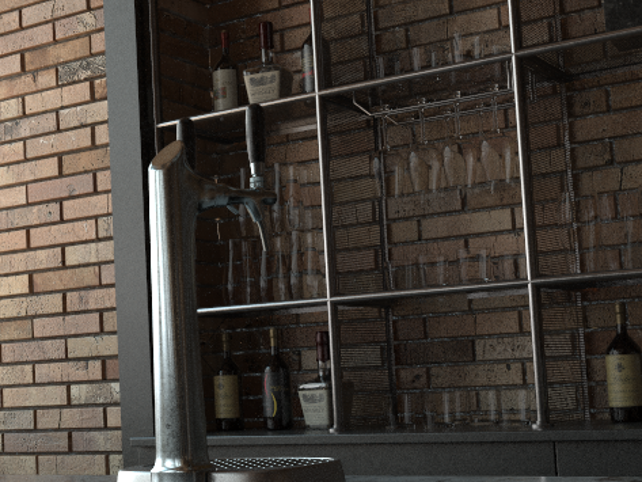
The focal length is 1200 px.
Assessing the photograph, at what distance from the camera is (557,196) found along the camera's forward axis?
3219 millimetres

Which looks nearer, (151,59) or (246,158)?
(151,59)

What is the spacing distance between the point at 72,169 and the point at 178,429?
92.3 inches

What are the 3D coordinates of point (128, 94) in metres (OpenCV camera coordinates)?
(-0.58, -0.44, 3.62)

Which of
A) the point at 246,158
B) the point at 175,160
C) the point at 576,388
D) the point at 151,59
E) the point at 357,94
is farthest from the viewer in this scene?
the point at 246,158

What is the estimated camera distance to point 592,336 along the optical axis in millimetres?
3307

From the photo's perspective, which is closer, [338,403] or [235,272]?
[338,403]

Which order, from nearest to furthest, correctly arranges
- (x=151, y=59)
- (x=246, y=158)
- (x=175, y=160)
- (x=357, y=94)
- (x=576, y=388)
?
1. (x=175, y=160)
2. (x=576, y=388)
3. (x=357, y=94)
4. (x=151, y=59)
5. (x=246, y=158)

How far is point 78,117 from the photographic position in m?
3.72

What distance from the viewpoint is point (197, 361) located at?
155cm

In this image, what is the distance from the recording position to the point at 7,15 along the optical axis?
12.8 ft

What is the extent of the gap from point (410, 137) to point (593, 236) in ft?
2.18

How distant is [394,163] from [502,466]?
2.84 ft

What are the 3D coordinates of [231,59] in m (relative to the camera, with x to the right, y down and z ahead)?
(-0.28, -0.56, 3.73)

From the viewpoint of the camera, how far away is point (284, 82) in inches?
140

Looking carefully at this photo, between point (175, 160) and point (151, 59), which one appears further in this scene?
point (151, 59)

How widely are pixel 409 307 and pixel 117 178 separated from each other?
957 mm

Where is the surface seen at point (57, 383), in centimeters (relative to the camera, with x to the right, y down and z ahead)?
(-83, 45, 372)

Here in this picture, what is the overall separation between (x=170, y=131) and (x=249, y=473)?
7.53 ft

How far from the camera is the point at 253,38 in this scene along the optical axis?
12.9 ft

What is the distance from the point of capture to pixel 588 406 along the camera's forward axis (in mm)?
3272

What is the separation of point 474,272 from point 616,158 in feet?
1.74

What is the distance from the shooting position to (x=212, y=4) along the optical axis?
4.02 meters
